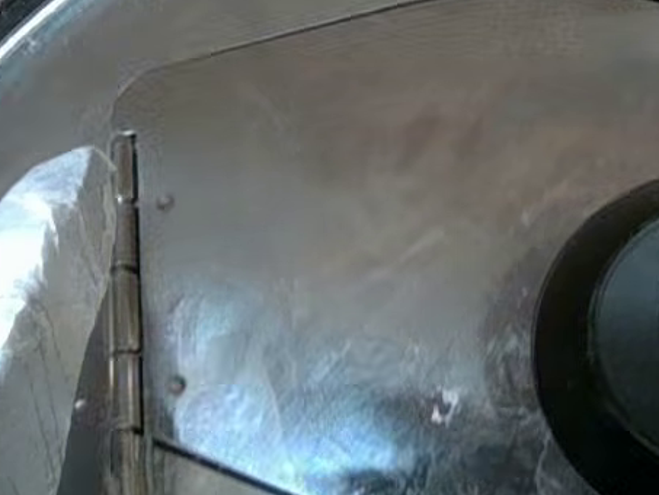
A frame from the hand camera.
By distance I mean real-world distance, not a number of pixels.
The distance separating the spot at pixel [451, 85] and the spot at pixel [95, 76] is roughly 7cm.
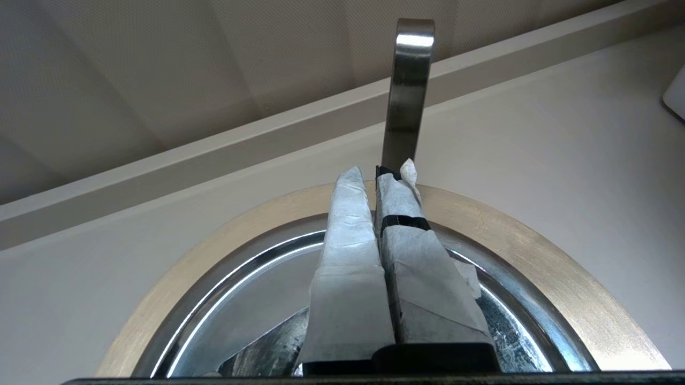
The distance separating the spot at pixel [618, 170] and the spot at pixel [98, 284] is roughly 35cm.
